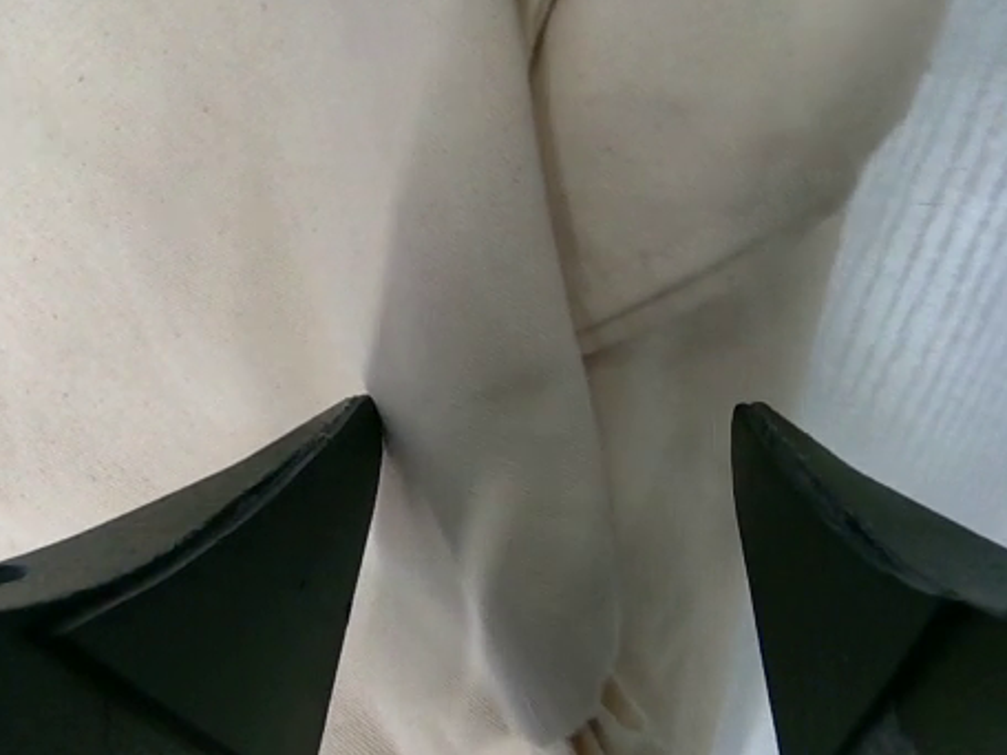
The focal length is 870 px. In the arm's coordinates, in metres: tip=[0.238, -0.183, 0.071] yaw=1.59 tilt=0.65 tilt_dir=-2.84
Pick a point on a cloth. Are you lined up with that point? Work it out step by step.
Cloth: pixel (462, 100)
Going straight down, the gripper lands at: (558, 418)
Offset right in the image ~ -0.016 m
Offset up in the image ~ 0.053 m
Image right, in the arm's axes = (cos(yaw), sin(yaw)) = (cos(1.59), sin(1.59)) = (-0.019, 1.000)
Image up, in the arm's axes = (-sin(yaw), cos(yaw)) = (-1.000, -0.019)
Move = offset right * image right + offset up * image up = -0.016 * (-0.019, 1.000) + 0.053 * (-1.000, -0.019) = (-0.053, -0.017) m
New position = tip + move = (0.238, -0.183) + (-0.053, -0.017) = (0.185, -0.200) m
Distance to move = sqrt((-0.053)**2 + (-0.017)**2) = 0.056 m
Lined up (within 0.02 m)? 0.056 >= 0.02, so no
